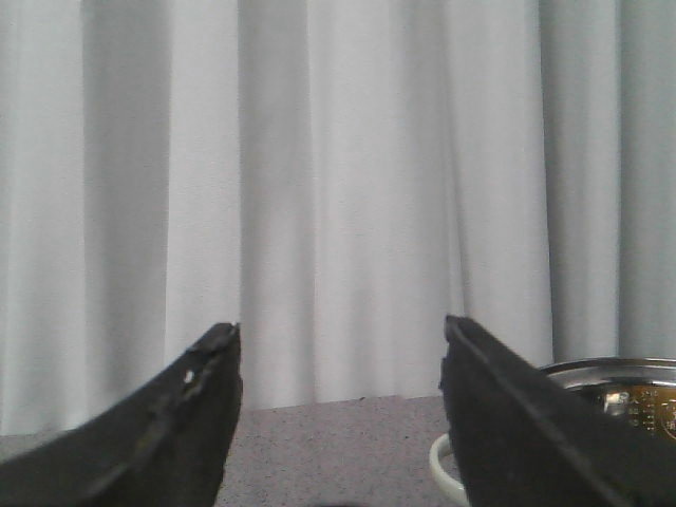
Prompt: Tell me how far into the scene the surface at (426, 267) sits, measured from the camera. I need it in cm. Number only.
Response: 65.1

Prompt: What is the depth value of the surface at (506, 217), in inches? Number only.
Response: 26.1

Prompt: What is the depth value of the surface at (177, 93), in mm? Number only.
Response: 609

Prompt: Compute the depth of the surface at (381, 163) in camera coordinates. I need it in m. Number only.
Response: 0.639

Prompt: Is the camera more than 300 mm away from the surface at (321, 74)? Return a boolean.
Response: True

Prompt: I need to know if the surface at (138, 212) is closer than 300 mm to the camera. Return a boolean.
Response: False

